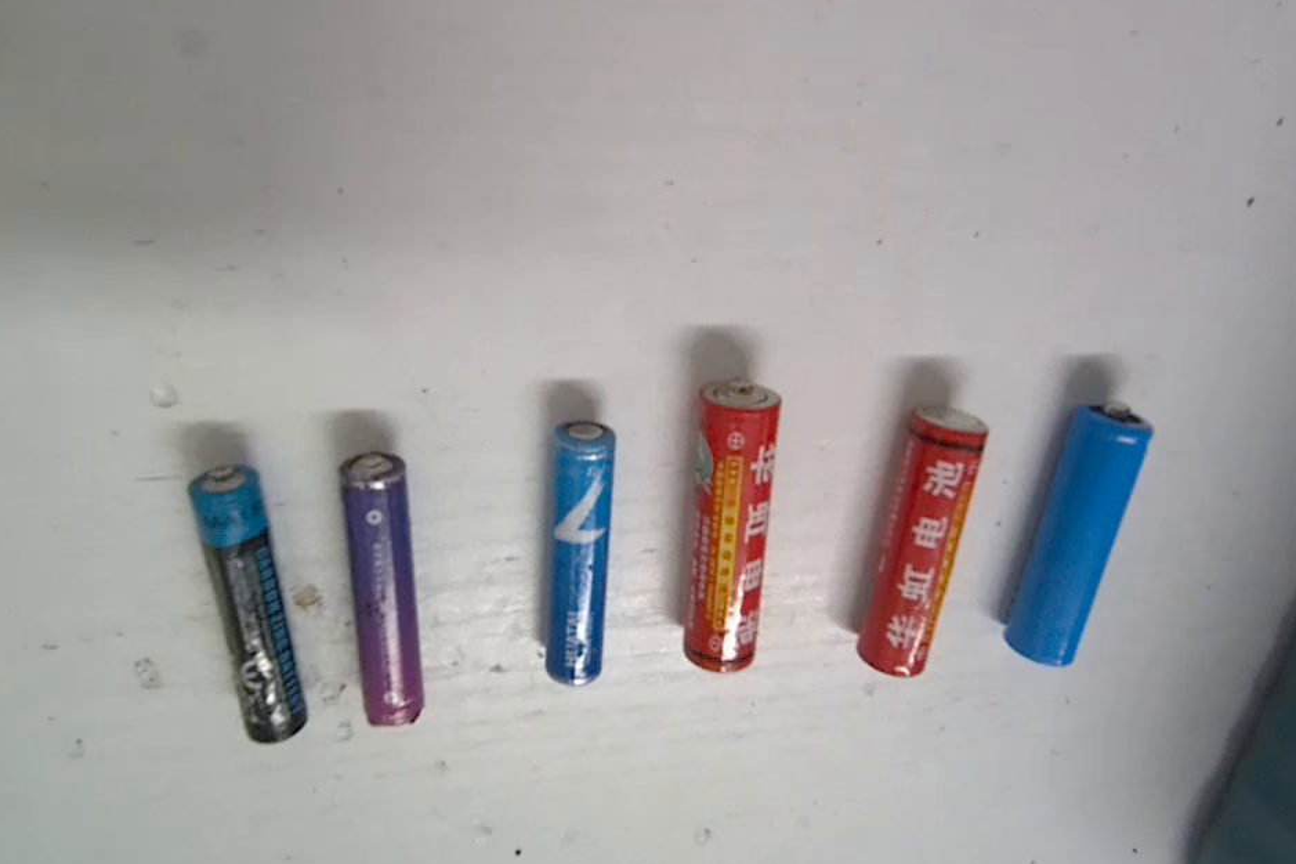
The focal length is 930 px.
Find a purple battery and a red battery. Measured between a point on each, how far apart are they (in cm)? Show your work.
Purple battery: pixel (373, 476), depth ~ 14.0 cm
Red battery: pixel (944, 436), depth ~ 16.1 cm
Offset across the image ~ 9.3 cm
Depth offset = 16.1 - 14.0 = 2.1 cm
Straight-line distance = sqrt(offset across the image**2 + depth offset**2) = sqrt(9.3**2 + 2.1**2) = 9.5 cm
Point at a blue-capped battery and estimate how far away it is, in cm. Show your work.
Position in the image: (1110, 436)
Edges: (1034, 659), (1119, 403)
Apparent span = sqrt((1119 - 1034)**2 + (659 - 403)**2) = 270 px
Physical span ~ 5.0 cm
Depth = focal length * physical span / apparent span = 930 * 5.0 / 270 = 17.2 cm
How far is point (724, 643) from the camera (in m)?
0.162
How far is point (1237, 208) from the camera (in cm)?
17.3
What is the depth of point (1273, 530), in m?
0.208
